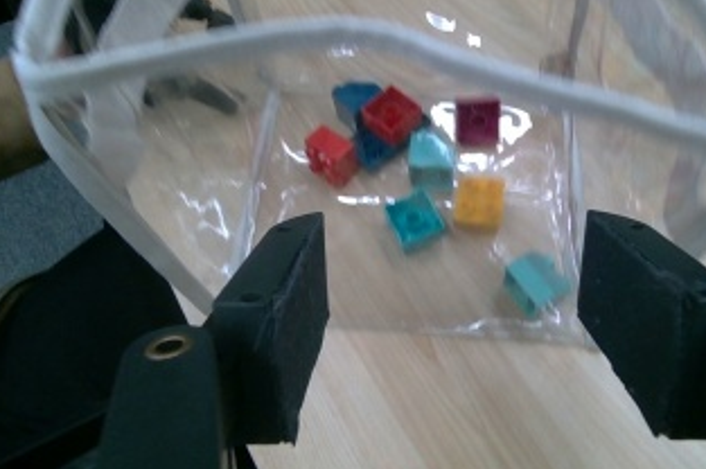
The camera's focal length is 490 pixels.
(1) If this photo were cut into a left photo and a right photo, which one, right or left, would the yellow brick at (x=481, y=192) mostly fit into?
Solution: Right
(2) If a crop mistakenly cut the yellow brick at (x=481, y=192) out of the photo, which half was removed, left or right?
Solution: Right
